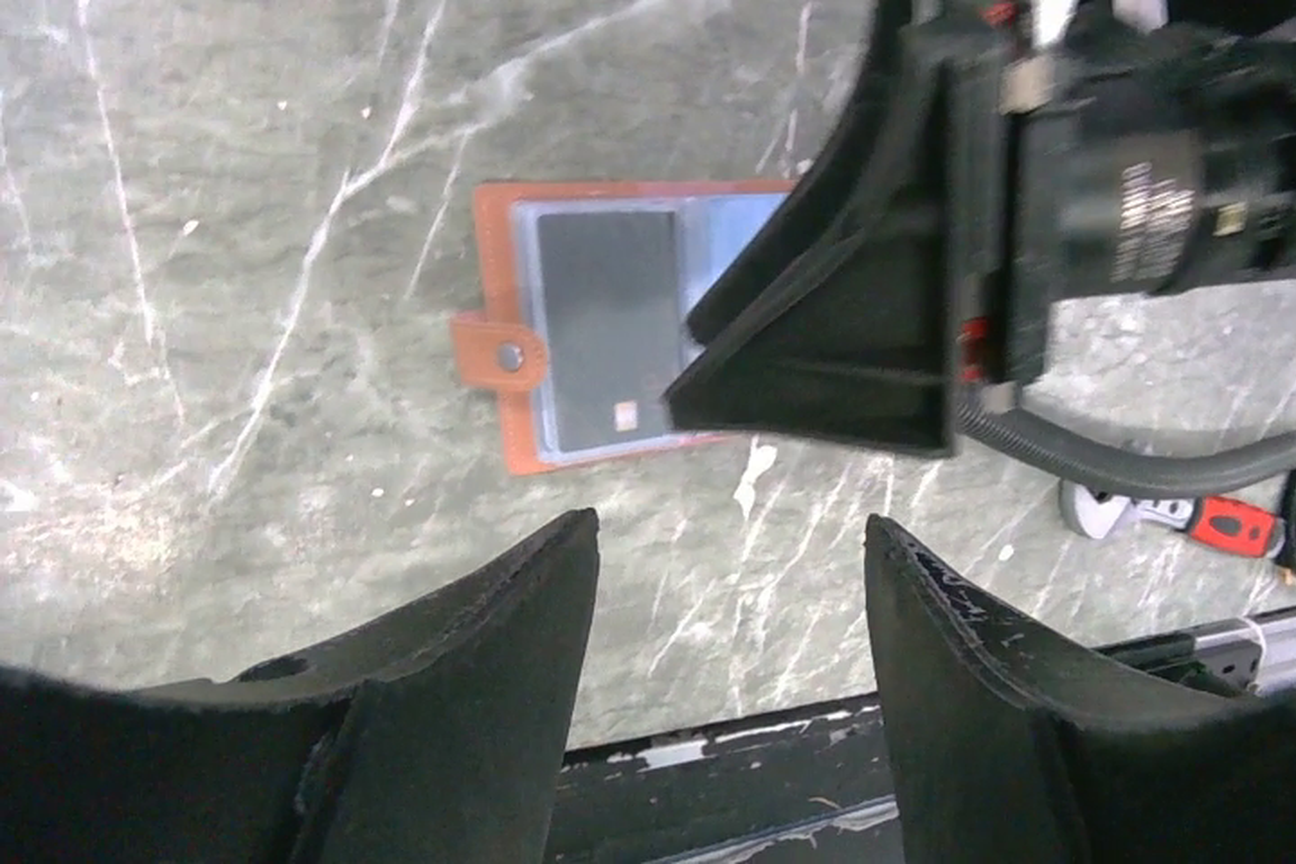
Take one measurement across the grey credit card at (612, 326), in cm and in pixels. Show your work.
Real span: about 8.6 cm
Edge pixels: (605, 212), (620, 444)
Apparent span = sqrt((620 - 605)^2 + (444 - 212)^2) = 232 px
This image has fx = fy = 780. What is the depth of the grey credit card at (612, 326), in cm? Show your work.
Distance from the camera = focal length * real span / apparent span = 780 * 8.6 / 232 = 28.9 cm
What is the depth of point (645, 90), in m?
0.28
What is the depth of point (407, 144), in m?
0.25
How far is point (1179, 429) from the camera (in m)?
0.50
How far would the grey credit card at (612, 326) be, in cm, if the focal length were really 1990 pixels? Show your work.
Distance from the camera = focal length * real span / apparent span = 1990 * 8.6 / 232 = 73.8 cm
